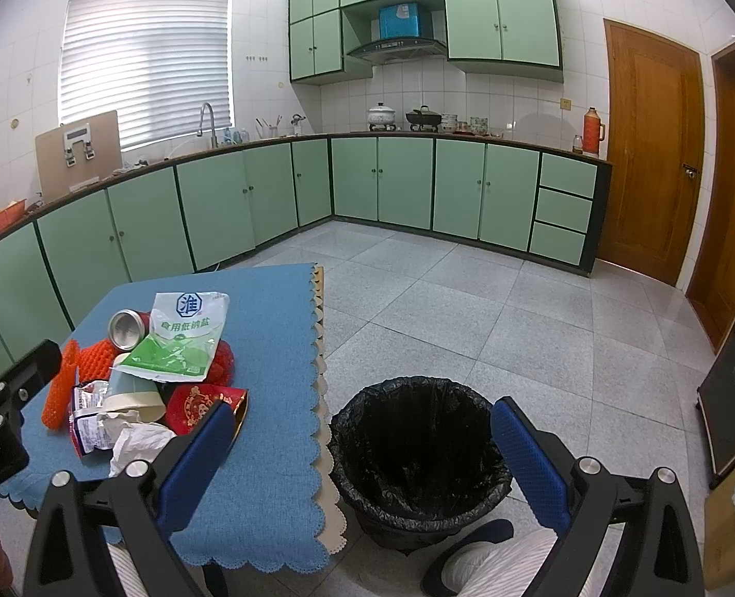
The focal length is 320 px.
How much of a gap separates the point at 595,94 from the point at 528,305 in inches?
74.05

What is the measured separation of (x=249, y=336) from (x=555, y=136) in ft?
8.61

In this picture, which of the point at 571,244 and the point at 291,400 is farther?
the point at 571,244

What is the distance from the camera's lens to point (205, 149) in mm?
1985

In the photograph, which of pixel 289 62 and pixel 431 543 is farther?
pixel 289 62

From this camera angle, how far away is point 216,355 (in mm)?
366

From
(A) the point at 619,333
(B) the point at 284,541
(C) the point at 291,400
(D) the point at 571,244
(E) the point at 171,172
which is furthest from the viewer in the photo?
(D) the point at 571,244

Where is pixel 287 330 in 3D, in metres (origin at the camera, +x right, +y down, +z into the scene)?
(-0.120, 0.047, 0.464)

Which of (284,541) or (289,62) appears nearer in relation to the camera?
(284,541)

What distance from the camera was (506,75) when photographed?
1888mm

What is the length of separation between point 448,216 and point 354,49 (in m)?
1.63

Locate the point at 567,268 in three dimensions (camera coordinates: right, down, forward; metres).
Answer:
(1.361, -0.217, 1.852)

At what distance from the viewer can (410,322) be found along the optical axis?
55.42 inches

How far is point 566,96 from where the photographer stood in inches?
68.29

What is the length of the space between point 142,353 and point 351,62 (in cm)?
286.6

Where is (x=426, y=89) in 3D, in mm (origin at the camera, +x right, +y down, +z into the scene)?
(525, -1847, 2323)

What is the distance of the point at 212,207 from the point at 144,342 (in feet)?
5.70

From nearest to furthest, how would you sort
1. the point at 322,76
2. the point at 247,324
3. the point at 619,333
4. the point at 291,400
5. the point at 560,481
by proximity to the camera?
1. the point at 560,481
2. the point at 291,400
3. the point at 247,324
4. the point at 619,333
5. the point at 322,76

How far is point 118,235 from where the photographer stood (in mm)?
1295

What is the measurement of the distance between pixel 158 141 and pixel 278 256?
130.3 centimetres

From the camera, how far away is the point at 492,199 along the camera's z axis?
77.73 inches

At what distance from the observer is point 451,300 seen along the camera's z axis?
5.113 feet

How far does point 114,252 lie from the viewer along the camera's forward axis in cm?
129.9
